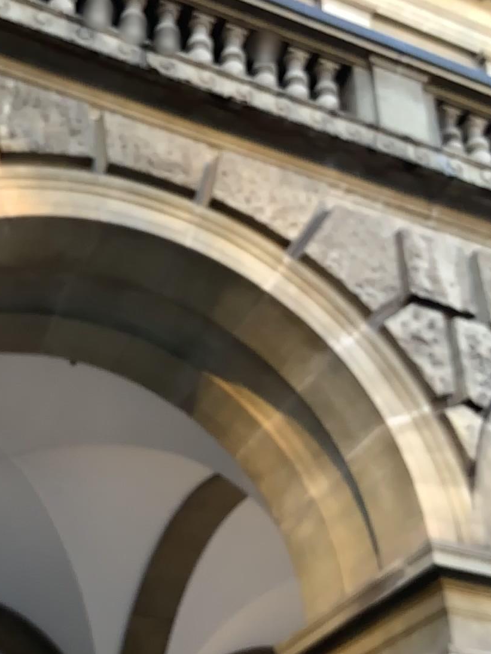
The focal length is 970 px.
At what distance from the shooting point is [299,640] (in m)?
4.51

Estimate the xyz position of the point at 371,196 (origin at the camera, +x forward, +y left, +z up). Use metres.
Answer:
(5.03, -0.63, 0.66)

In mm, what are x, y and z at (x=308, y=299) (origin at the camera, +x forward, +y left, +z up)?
(4396, -283, 121)

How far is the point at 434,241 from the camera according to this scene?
495 centimetres

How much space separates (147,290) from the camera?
4536 mm

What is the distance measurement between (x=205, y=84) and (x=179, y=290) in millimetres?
1013

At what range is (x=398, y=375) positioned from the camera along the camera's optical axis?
434 centimetres

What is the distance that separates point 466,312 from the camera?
4.76 metres

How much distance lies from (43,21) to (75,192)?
33.8 inches

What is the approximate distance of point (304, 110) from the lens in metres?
4.90

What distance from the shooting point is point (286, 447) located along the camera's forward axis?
4.76 meters

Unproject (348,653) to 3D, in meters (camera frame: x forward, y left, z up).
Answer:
(4.21, -0.46, -1.44)

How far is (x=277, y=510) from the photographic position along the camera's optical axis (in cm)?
493

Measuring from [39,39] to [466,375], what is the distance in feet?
8.09

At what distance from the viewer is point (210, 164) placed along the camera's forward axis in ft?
15.0
